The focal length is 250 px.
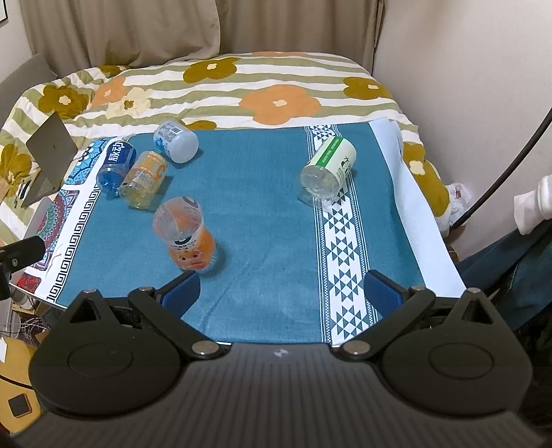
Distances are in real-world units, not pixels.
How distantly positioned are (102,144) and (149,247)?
338 millimetres

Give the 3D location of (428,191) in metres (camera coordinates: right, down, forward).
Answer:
(0.370, -0.051, 0.565)

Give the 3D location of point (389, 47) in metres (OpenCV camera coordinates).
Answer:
(0.570, -0.859, 1.047)

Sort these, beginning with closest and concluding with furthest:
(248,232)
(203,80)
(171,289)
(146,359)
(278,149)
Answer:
(146,359) < (171,289) < (248,232) < (278,149) < (203,80)

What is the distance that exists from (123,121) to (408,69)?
1.25 meters

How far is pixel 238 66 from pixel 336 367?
4.006ft

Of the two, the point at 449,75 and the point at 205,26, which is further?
the point at 205,26

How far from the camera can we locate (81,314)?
0.07 metres

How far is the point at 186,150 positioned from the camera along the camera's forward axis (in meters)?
0.42

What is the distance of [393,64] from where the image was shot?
1050 millimetres

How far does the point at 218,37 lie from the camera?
1.07 metres

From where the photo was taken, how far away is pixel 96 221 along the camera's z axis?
35.9 centimetres

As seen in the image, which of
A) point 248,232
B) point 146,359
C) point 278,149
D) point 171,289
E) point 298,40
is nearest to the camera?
point 146,359

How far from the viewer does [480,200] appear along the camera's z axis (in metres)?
0.48

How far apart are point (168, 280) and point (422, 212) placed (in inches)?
13.69

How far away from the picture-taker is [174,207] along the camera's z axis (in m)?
0.27

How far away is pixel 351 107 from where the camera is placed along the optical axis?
2.787ft

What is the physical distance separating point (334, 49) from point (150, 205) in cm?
142.3

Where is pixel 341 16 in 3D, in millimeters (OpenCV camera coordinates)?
(348, -1111, 1117)

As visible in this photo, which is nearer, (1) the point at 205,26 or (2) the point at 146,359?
(2) the point at 146,359

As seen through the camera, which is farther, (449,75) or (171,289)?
(449,75)

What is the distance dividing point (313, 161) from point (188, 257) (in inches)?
8.26

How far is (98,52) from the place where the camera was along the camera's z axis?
1073mm
